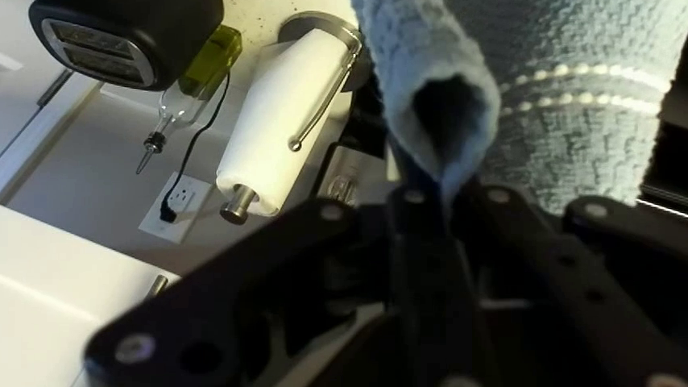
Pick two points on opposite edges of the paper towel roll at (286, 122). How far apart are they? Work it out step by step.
Actual size ≈ 12.2 cm
Opposite edges: (243, 104), (318, 135)
Size in pixels = √((318 − 243)² + (135 − 104)²) = 81 px
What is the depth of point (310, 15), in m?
0.93
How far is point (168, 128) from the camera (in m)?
0.93
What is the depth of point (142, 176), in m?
1.05
